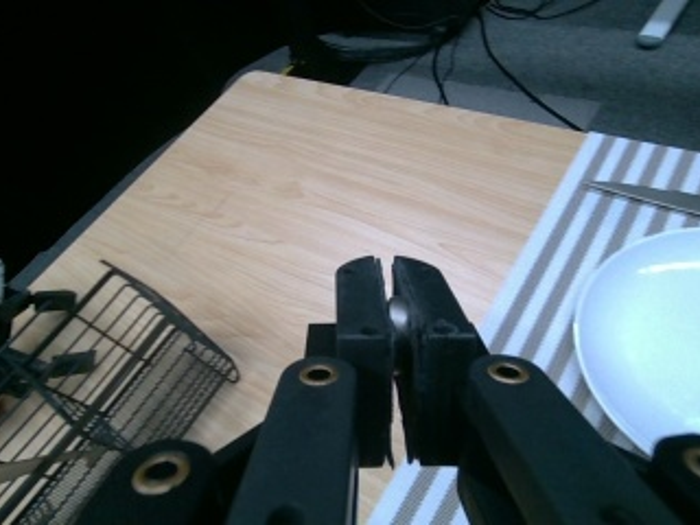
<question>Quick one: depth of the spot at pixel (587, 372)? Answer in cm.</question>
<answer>33.3 centimetres</answer>
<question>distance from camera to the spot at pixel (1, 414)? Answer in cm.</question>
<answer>46.8 centimetres</answer>
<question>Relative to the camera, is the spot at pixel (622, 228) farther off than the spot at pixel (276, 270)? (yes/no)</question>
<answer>No</answer>
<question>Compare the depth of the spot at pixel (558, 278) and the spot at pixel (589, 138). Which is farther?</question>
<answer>The spot at pixel (589, 138)</answer>
